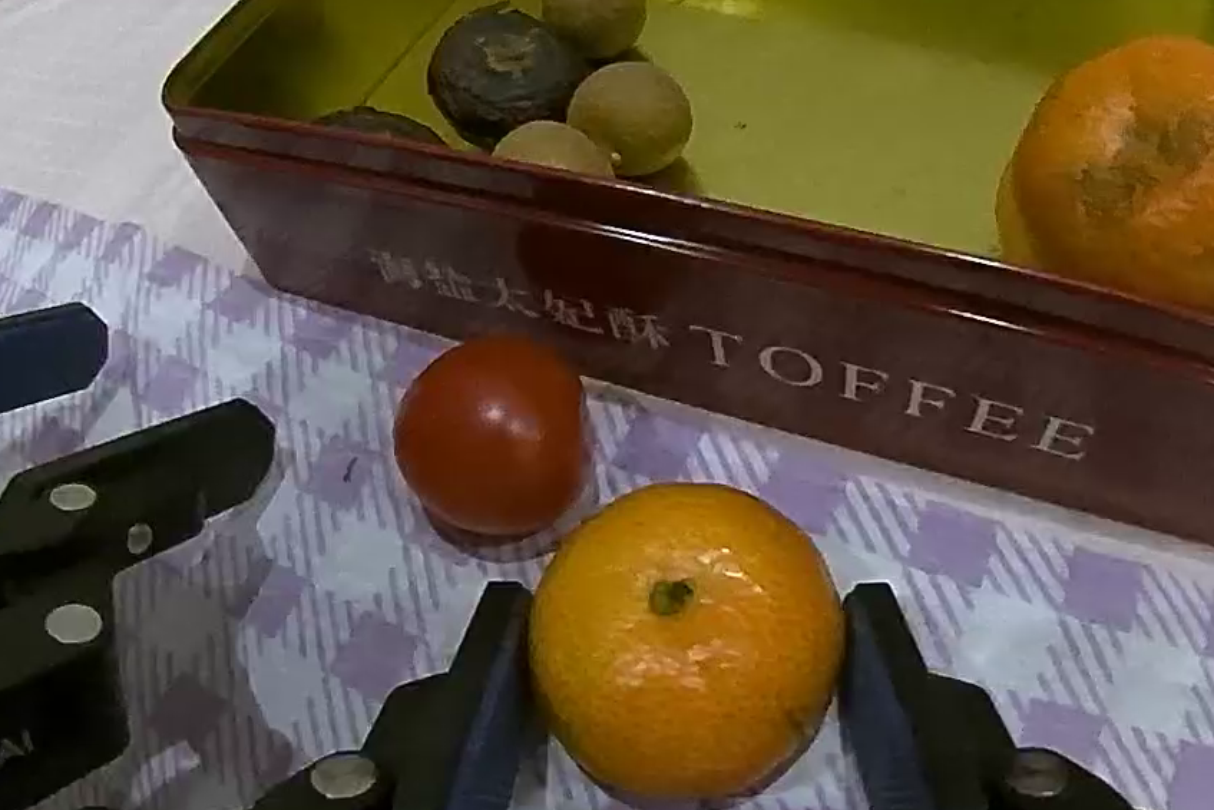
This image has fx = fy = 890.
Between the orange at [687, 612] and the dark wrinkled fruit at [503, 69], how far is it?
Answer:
12.5 centimeters
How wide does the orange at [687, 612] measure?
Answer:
3.8 centimeters
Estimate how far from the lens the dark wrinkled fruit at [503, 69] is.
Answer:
17.6 centimeters
